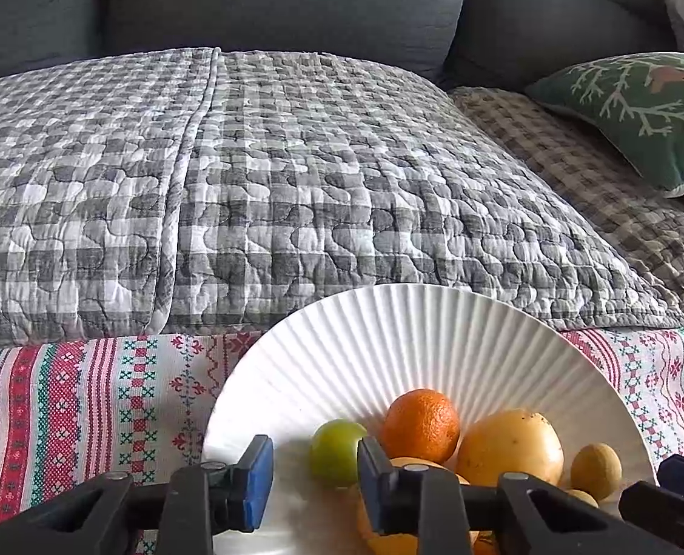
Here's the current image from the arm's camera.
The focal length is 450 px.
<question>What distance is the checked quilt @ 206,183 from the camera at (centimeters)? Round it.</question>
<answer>26</answer>
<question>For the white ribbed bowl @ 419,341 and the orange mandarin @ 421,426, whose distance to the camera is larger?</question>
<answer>white ribbed bowl</answer>
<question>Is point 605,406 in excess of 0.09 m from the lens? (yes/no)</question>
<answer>Yes</answer>
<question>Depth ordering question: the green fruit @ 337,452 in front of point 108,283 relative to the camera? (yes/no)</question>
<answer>Yes</answer>
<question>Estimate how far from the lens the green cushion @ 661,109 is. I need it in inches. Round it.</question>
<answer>15</answer>
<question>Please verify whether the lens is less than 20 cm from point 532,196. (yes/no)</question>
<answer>No</answer>
